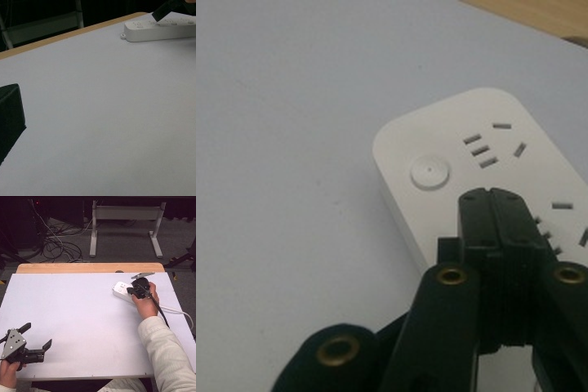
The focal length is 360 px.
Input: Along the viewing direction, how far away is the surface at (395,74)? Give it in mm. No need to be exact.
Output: I'd say 205 mm.
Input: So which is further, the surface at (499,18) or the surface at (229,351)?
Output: The surface at (499,18), I'd say.
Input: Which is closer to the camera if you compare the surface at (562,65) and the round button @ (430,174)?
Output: The round button @ (430,174) is the nearer one.
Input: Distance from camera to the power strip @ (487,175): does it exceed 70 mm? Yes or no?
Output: Yes.
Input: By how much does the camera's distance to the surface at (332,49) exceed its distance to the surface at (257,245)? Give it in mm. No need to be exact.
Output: Close to 57 mm.
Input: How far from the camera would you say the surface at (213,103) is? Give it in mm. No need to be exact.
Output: About 208 mm.
